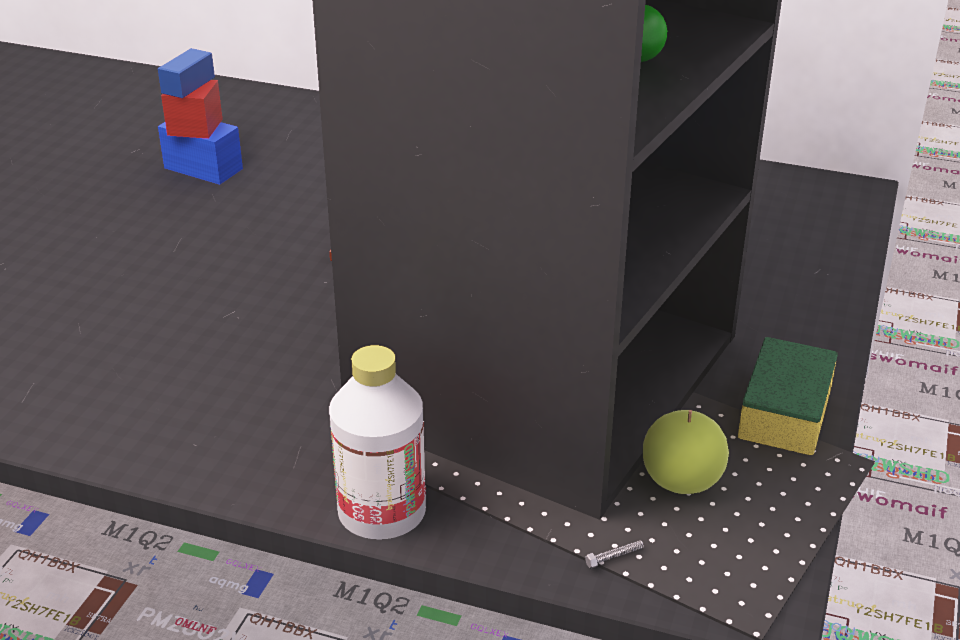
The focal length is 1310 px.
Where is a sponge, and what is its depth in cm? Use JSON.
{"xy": [787, 395], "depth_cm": 102.9}
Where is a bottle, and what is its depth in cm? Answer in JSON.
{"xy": [378, 448], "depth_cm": 90.8}
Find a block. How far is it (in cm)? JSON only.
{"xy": [203, 154], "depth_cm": 138.1}
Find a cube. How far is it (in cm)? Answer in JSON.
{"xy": [193, 112], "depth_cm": 135.4}
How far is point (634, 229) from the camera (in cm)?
101.6
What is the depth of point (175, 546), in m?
1.999
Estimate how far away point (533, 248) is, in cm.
87.2
